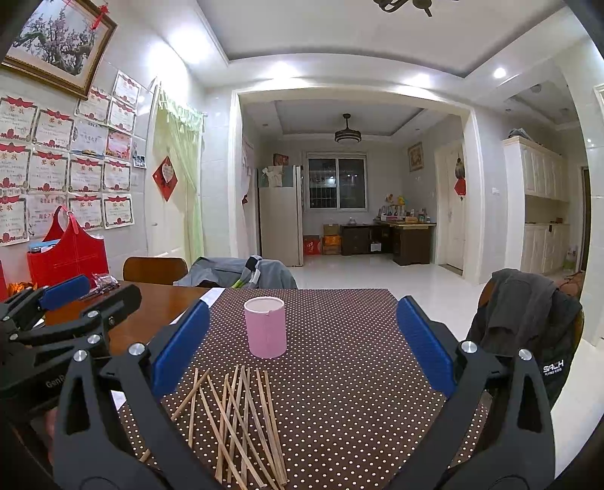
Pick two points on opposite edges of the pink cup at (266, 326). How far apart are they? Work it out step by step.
Actual span ≈ 7.5 cm
Endpoints: (246, 328), (285, 326)
Span in the image = √((285 − 246)² + (328 − 326)²) = 39 px
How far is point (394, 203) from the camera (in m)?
4.899
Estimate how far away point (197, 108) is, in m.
2.146
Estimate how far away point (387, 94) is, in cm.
230.8
